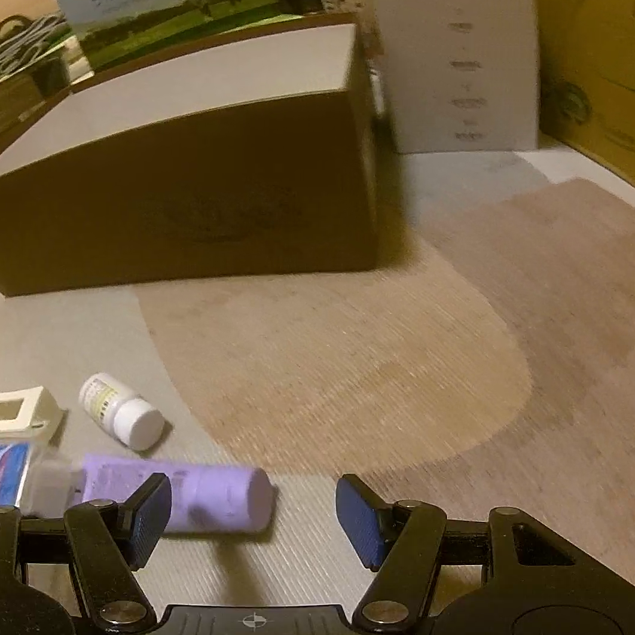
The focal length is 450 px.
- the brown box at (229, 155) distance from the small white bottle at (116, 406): 0.145 m
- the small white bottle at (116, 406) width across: 0.026 m
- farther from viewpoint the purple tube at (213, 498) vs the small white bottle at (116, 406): the small white bottle
